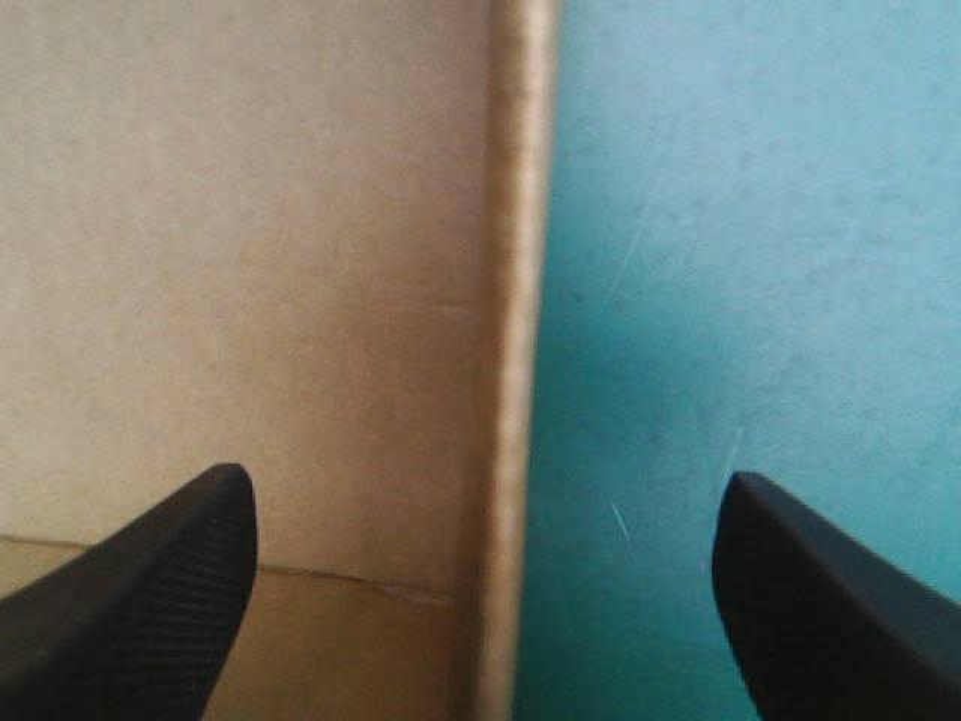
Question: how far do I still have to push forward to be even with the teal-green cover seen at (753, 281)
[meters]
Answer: about 0.054 m

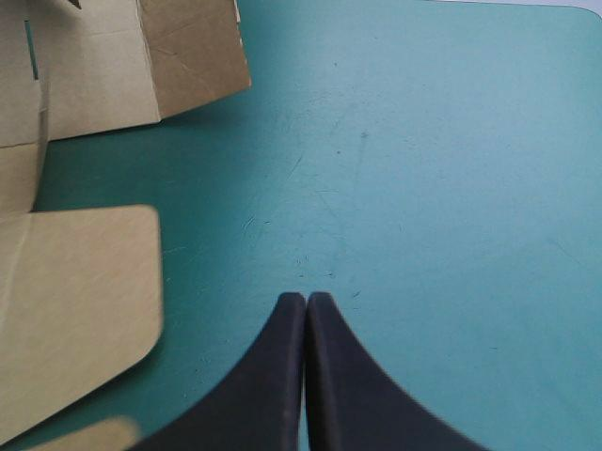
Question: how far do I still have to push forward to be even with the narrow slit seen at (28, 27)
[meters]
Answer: about 0.344 m

